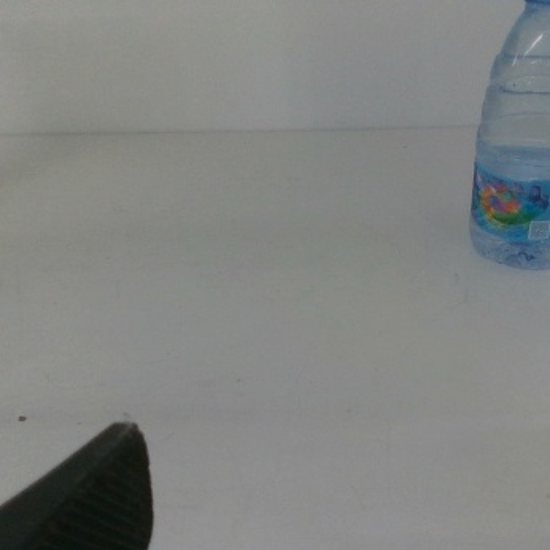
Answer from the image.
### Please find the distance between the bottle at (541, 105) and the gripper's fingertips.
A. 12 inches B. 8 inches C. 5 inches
A. 12 inches

